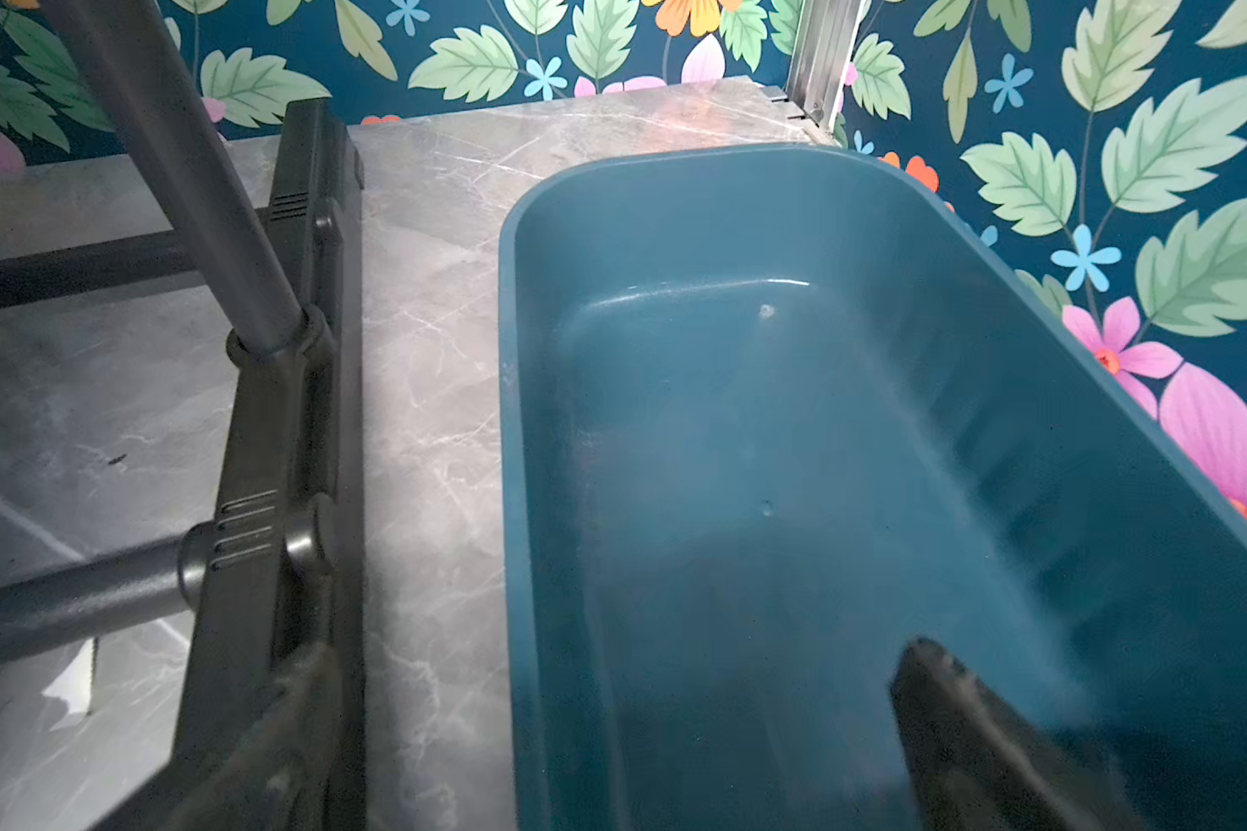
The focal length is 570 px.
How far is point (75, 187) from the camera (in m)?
0.371
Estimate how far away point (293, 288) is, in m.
0.224
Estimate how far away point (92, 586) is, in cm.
16.2
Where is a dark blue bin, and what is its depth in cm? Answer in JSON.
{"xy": [821, 452], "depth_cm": 21.4}
